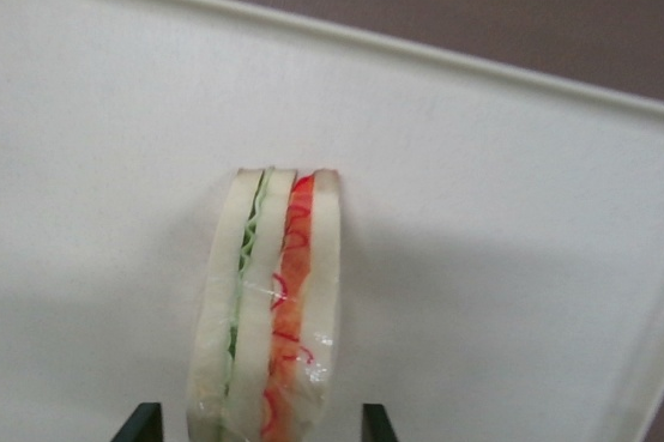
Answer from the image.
How much should the hand move in the plane at right angles to the fingers to point right at the tray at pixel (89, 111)?
1. 8 cm to the left; 11 cm up 2. 8 cm to the left; 11 cm down 3. 8 cm to the right; 11 cm down 4. 8 cm to the right; 11 cm up
-> 1.
Depth of the tray from the viewer?
1. 21 cm 2. 35 cm
-> 1.
